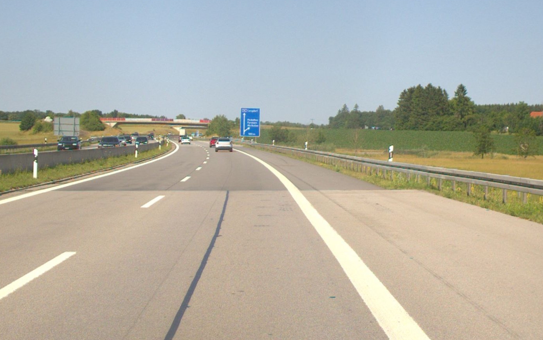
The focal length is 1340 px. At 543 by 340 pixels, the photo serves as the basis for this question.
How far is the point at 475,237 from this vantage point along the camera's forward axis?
824 inches

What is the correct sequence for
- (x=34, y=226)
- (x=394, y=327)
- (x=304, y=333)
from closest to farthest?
(x=304, y=333) < (x=394, y=327) < (x=34, y=226)

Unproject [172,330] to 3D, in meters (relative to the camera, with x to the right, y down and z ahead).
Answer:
(-0.80, 1.29, 10.87)

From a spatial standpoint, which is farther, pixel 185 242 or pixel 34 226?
pixel 34 226

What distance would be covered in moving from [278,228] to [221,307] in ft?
35.3

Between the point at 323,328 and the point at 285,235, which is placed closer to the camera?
the point at 323,328

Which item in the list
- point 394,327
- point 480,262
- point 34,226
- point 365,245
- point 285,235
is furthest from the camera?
point 34,226

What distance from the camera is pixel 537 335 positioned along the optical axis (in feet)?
35.0

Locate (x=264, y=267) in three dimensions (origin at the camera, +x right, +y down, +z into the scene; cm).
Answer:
(-8, 116, 1606)

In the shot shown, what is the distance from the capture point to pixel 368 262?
1703 centimetres

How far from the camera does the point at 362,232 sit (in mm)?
21971

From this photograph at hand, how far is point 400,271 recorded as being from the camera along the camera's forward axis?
1565 centimetres

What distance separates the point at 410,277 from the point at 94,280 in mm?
3513

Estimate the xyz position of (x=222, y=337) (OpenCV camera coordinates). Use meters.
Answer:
(-0.38, 1.29, 10.44)

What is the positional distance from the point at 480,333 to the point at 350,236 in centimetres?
1057

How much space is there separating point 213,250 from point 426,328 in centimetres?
804

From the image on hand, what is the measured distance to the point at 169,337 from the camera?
411 inches

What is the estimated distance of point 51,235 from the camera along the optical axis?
852 inches

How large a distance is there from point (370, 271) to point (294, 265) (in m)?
1.12

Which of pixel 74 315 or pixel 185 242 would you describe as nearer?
pixel 74 315

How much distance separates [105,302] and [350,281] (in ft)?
10.3

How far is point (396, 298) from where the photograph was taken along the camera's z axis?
42.8ft

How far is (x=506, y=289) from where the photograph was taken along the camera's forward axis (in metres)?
13.8
